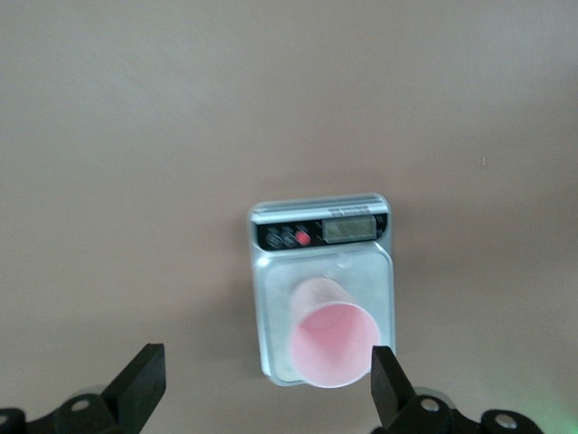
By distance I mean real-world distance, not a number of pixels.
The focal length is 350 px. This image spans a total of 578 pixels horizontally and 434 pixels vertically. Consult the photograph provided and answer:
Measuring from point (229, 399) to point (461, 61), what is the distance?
455mm

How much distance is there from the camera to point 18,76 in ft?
1.010

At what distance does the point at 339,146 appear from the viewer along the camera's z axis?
360 mm

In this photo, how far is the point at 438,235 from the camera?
39.9 cm

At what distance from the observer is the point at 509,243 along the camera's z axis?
1.357 feet

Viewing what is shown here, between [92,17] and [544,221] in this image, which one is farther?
[544,221]

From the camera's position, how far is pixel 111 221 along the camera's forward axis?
1.144 ft

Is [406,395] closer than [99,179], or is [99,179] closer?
[406,395]

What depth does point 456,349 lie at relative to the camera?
0.441 metres

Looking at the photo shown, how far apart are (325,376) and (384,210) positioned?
17.5 cm

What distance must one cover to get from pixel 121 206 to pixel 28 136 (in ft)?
0.331

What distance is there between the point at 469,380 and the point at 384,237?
9.85 inches

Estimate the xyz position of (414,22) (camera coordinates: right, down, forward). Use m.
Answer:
(0.120, -0.194, 0.340)

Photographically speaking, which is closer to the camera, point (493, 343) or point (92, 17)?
point (92, 17)

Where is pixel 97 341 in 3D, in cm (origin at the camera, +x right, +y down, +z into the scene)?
(-21.2, 13.1, 37.7)

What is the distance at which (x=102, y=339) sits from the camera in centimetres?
37.8

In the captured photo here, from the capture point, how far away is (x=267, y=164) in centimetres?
35.5
